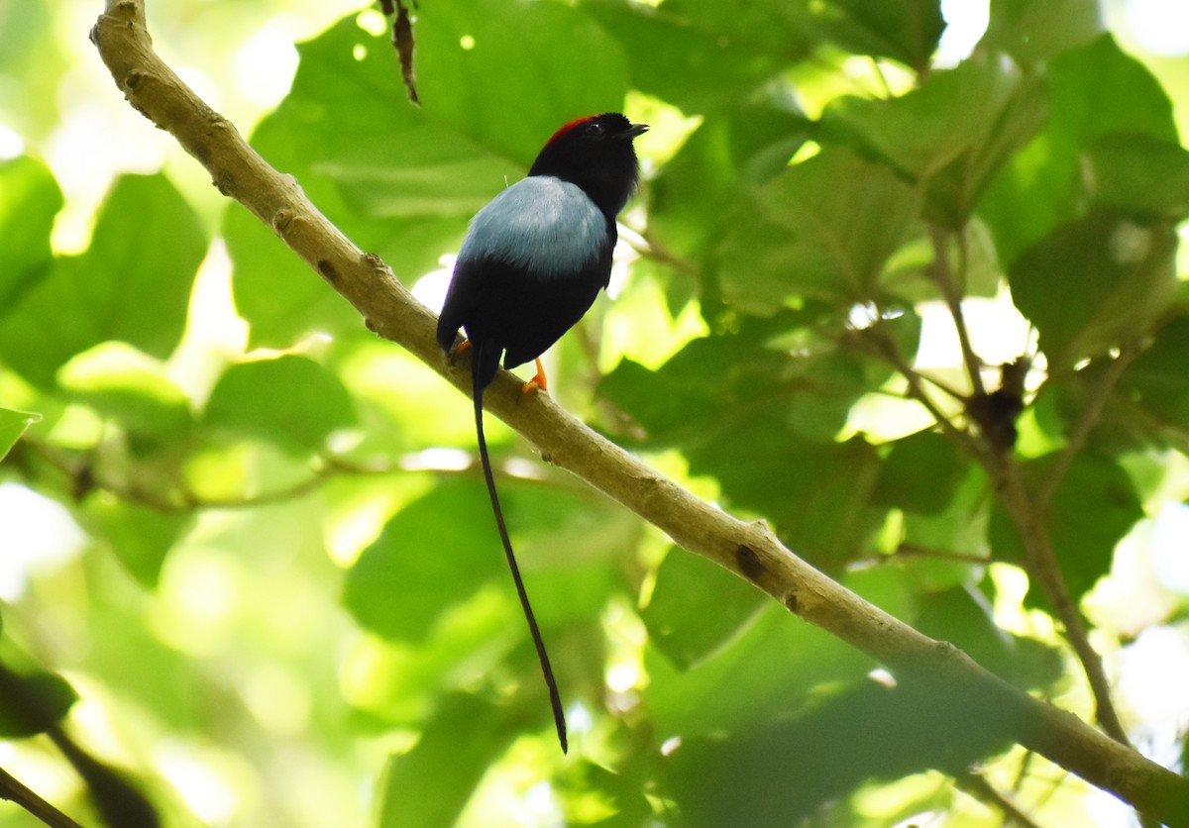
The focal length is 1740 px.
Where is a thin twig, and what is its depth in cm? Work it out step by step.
Pixel: (955, 302)
Edge pixels: (933, 225), (980, 396)
Apparent size = sqrt((980 - 933)^2 + (396 - 225)^2) = 177 px
Physical size: about 6.7 cm
Depth = focal length * physical size / apparent size = 1740 * 6.7 / 177 = 65.9 cm
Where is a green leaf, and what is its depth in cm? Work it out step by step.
Pixel: (1066, 141)
Edge pixels: (995, 245), (1135, 59)
Apparent size = sqrt((1135 - 995)^2 + (245 - 59)^2) = 233 px
Physical size: about 9.3 cm
Depth = focal length * physical size / apparent size = 1740 * 9.3 / 233 = 69.5 cm
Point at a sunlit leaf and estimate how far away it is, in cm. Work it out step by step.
Pixel: (1095, 285)
Edge pixels: (1028, 319), (1176, 242)
Apparent size = sqrt((1176 - 1028)^2 + (319 - 242)^2) = 167 px
Physical size: about 6.1 cm
Depth = focal length * physical size / apparent size = 1740 * 6.1 / 167 = 63.6 cm
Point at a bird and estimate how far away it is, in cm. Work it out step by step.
Pixel: (537, 283)
Edge pixels: (561, 749), (571, 121)
Apparent size = sqrt((571 - 561)^2 + (749 - 121)^2) = 628 px
Physical size: about 22.0 cm
Depth = focal length * physical size / apparent size = 1740 * 22.0 / 628 = 61.0 cm
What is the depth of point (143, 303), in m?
0.723
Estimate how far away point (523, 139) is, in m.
0.718
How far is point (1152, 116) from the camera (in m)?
0.684
